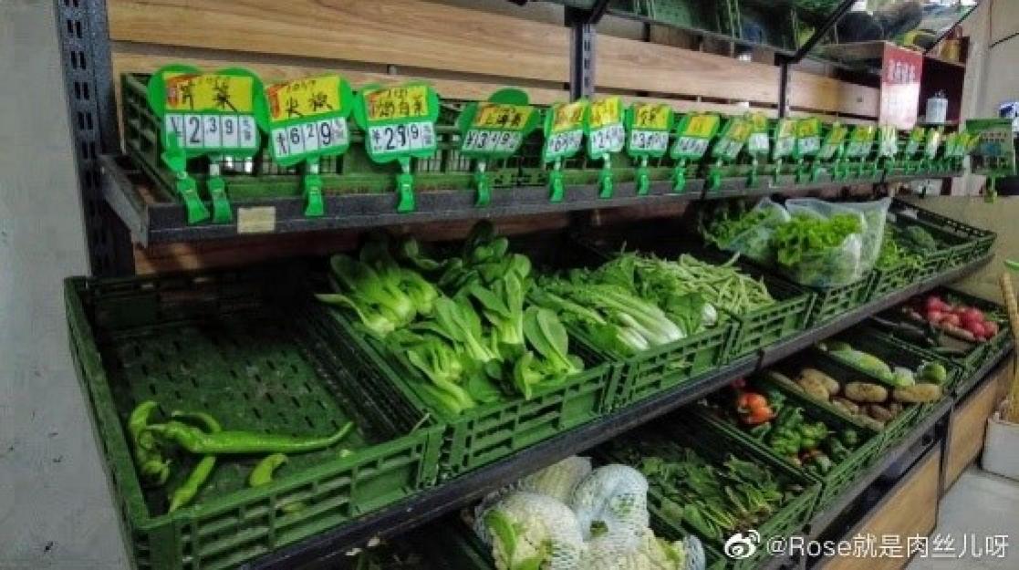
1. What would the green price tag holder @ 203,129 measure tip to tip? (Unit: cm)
13.9
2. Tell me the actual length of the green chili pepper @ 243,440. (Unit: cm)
20.5
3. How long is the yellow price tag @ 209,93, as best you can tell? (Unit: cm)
7.8
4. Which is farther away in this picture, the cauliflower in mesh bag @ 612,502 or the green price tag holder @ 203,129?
cauliflower in mesh bag
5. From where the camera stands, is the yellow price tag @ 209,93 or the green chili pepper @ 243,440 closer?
yellow price tag
